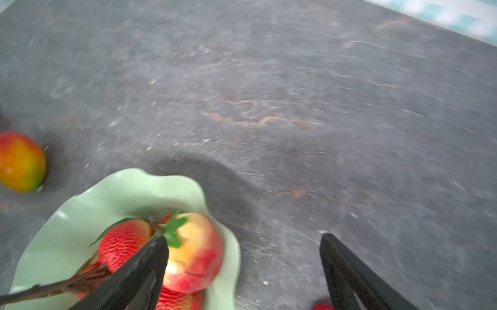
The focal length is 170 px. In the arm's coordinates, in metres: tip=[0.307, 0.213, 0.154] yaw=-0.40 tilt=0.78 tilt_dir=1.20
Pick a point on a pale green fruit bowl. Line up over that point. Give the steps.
Pale green fruit bowl: at (132, 193)
Spot straight below the gripper: (246, 224)
Gap right in the image ~ -0.136 m
Gap up in the image ~ 0.037 m
Image right, in the arm's axes = (cos(yaw), sin(yaw)) = (cos(-0.40), sin(-0.40)) = (0.921, -0.389)
Image up, in the arm's axes = (-sin(yaw), cos(yaw)) = (0.389, 0.921)
Move = gap right * image right + gap up * image up = -0.136 * (0.921, -0.389) + 0.037 * (0.389, 0.921) = (-0.111, 0.087) m
New position = tip + move = (0.307, 0.213) + (-0.111, 0.087) = (0.196, 0.300) m
Distance to move = sqrt((-0.111)**2 + 0.087**2) = 0.141 m
Already lined up (within 0.02 m)? 0.141 >= 0.02, so no
